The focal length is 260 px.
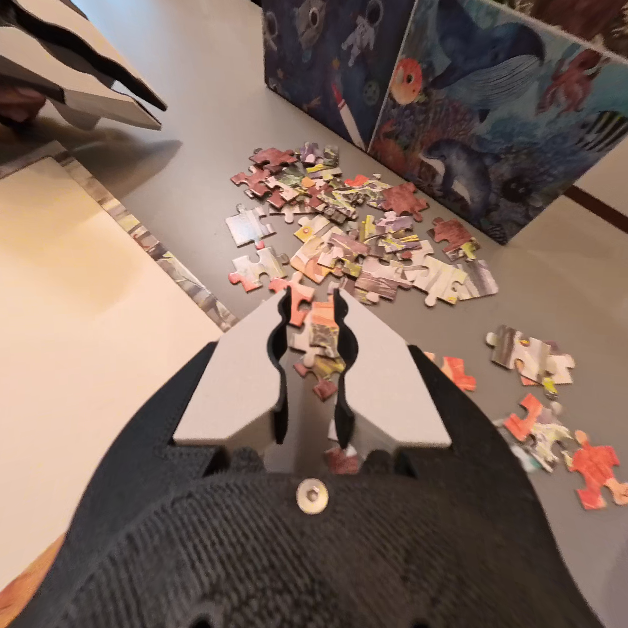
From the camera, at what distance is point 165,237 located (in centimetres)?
21.3

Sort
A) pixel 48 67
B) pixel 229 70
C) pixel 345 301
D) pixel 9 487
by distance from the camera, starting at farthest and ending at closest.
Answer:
pixel 229 70 → pixel 48 67 → pixel 9 487 → pixel 345 301

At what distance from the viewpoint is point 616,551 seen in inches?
5.75

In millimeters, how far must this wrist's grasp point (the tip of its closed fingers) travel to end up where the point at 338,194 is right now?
122

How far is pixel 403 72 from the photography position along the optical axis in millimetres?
199

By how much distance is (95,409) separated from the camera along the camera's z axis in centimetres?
16.3

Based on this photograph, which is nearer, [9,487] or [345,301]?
[345,301]

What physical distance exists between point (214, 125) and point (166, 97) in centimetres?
7.1

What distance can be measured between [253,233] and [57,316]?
5.92 inches

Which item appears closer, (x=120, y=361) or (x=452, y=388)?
(x=452, y=388)

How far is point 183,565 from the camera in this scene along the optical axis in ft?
0.136

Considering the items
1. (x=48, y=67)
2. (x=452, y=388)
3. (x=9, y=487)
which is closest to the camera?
(x=452, y=388)

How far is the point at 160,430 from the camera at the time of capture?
6.5 cm

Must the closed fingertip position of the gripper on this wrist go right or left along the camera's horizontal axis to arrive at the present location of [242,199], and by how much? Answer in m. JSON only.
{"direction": "left", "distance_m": 0.064}

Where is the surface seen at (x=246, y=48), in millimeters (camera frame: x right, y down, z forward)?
(-82, -323, 321)

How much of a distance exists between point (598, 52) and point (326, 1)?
0.189 meters

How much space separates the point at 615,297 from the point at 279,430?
28.4 centimetres

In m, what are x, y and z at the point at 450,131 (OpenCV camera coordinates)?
(0.104, -0.139, 0.200)

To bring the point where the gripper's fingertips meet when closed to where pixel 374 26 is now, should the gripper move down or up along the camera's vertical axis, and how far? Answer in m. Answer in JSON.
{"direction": "up", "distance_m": 0.198}

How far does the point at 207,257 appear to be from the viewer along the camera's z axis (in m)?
0.208

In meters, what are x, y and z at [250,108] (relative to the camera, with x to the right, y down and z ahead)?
(-0.068, -0.218, 0.280)

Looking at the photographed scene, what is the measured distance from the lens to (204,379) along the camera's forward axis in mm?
79

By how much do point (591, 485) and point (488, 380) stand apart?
3.03 inches

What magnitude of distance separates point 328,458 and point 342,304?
0.324 ft

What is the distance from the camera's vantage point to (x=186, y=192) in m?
0.233

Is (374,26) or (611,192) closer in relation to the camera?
(374,26)

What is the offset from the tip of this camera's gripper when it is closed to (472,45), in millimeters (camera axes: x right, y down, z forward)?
(100, -154, 13)
